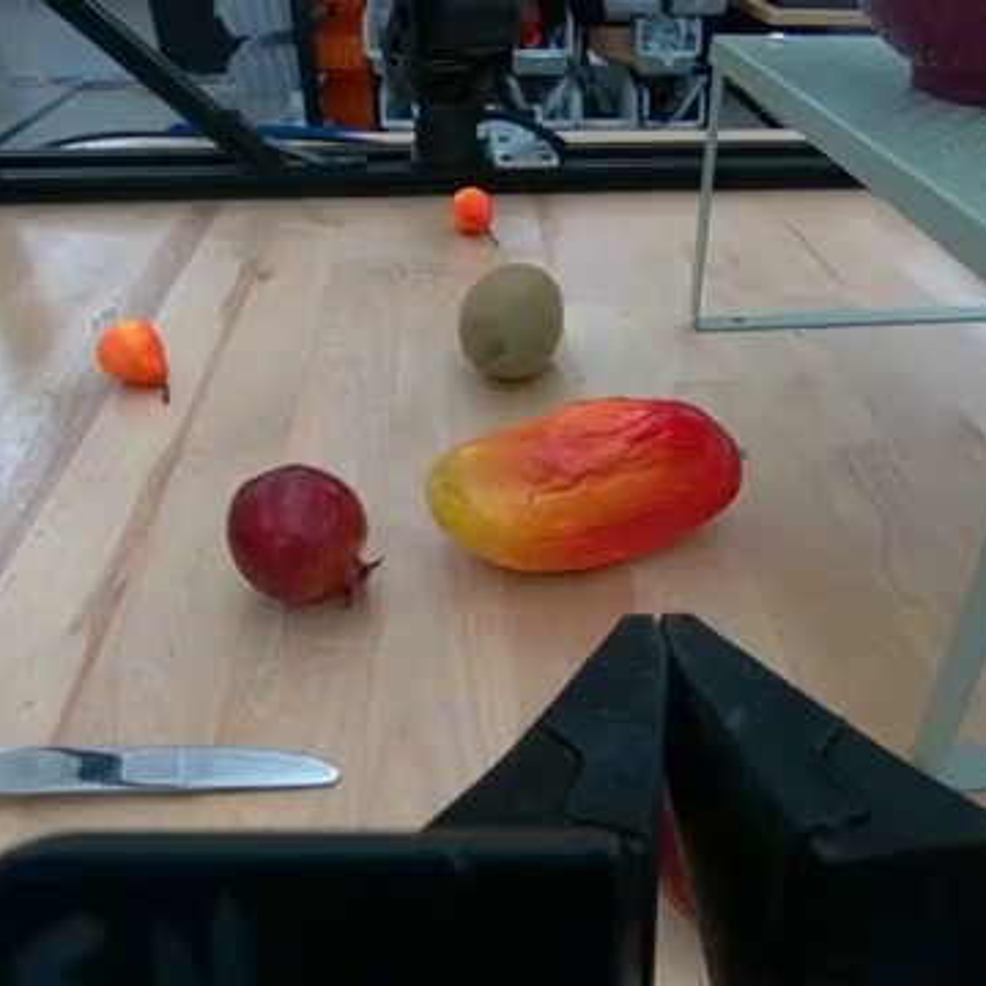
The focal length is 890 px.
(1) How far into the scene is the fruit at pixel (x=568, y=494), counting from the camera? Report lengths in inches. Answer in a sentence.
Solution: From where the picture was taken, the fruit at pixel (x=568, y=494) is about 12.5 inches away.
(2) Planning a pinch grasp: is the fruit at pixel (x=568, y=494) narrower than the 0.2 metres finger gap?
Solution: yes
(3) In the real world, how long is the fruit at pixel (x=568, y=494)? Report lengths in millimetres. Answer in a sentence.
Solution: At full length, the fruit at pixel (x=568, y=494) measures close to 113 millimetres.
